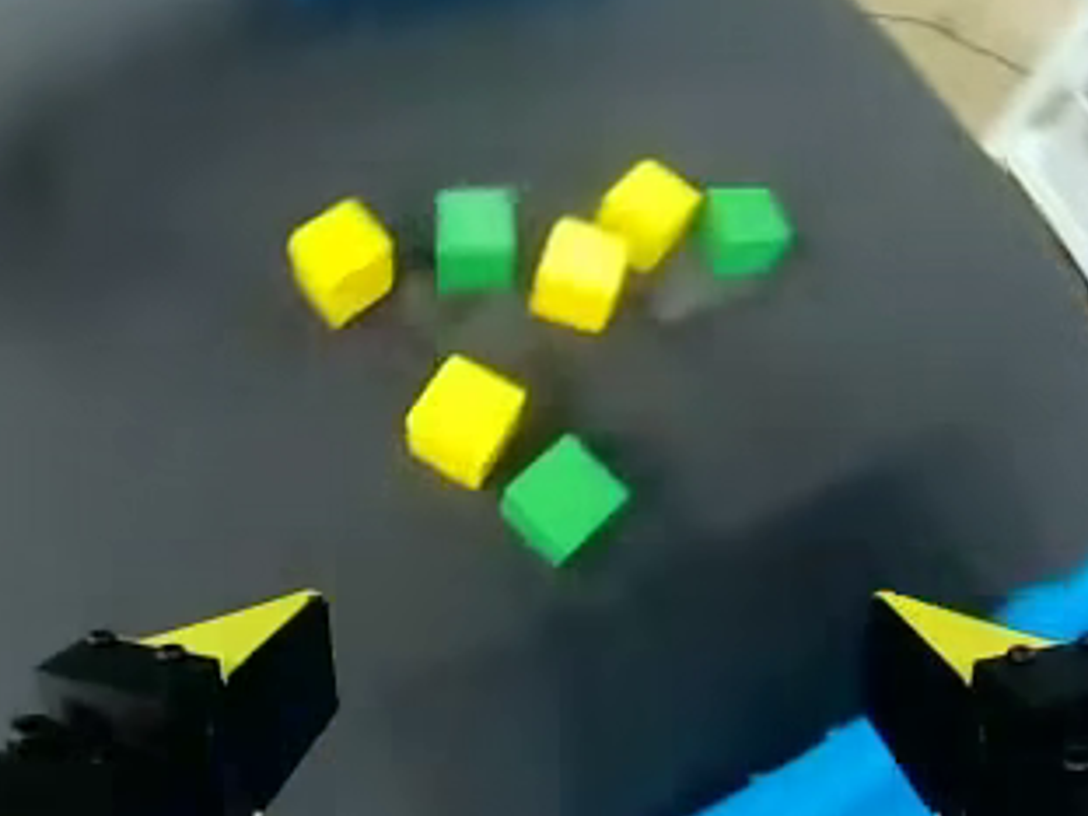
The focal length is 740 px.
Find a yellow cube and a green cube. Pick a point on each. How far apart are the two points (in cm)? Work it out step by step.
Yellow cube: at (467, 415), depth ≈ 24.2 cm
Green cube: at (568, 495), depth ≈ 23.3 cm
Gap in the image plane ≈ 4.3 cm
Depth gap = 24.2 - 23.3 = 0.9 cm
Distance = √(gap in the image plane² + depth gap²) = √(4.3² + 0.9²) = 4.4 cm
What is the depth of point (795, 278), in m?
0.335
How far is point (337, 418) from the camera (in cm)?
26.1
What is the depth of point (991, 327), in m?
0.349
